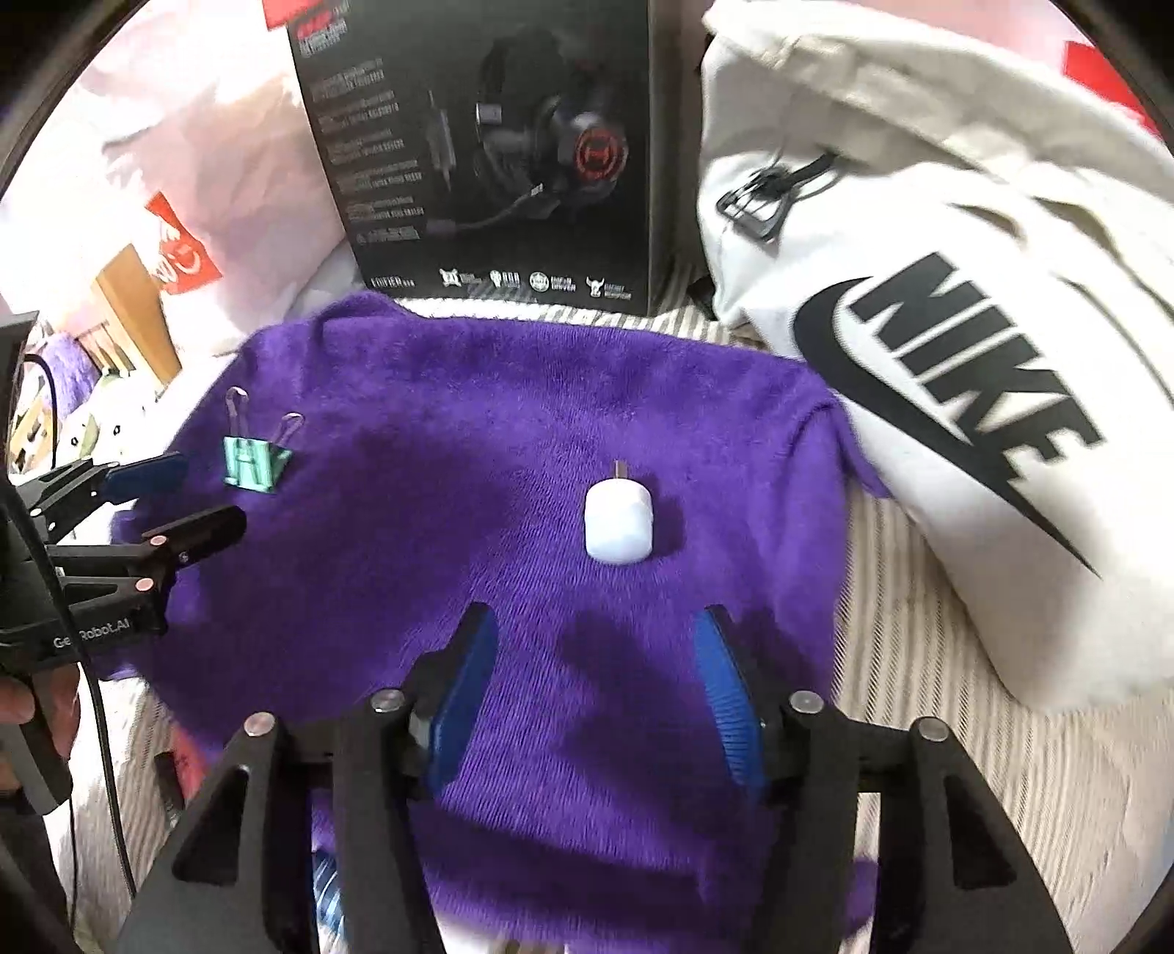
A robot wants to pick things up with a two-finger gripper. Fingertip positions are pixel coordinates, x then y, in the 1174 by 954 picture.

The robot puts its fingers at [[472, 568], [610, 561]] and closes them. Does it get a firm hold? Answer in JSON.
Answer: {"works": false, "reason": "finger_hits_object"}

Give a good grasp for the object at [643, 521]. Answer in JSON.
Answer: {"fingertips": [[557, 534], [681, 529]]}

